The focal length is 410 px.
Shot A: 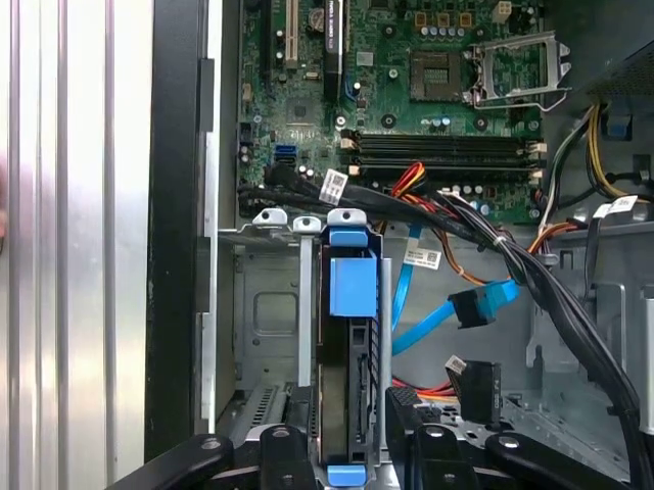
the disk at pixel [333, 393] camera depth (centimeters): 19
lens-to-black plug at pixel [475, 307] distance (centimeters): 15
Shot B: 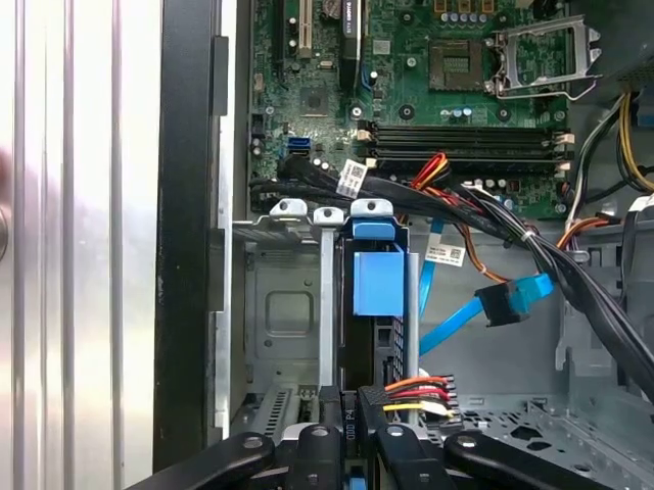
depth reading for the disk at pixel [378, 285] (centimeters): 17
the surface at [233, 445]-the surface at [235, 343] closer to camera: surface at [233, 445]
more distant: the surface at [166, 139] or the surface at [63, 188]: surface at [63, 188]
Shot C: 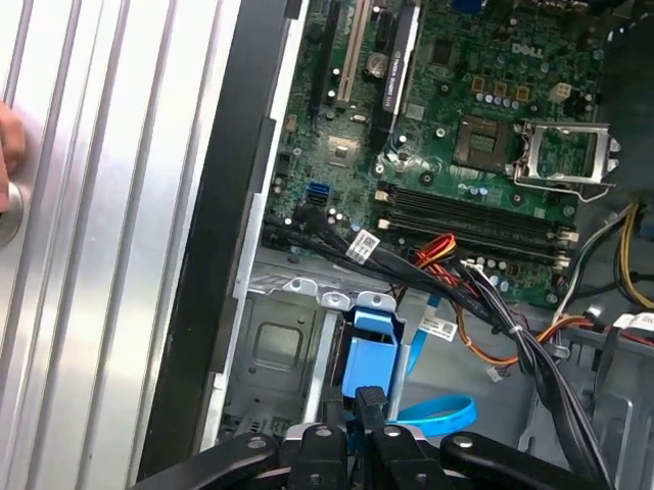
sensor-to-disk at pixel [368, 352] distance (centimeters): 18
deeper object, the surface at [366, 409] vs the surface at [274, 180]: surface at [274, 180]
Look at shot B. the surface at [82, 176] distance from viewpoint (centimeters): 33
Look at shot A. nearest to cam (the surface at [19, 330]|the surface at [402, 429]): surface at [402, 429]
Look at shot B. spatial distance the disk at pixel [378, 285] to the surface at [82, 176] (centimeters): 28
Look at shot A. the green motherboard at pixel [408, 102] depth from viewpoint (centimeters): 33
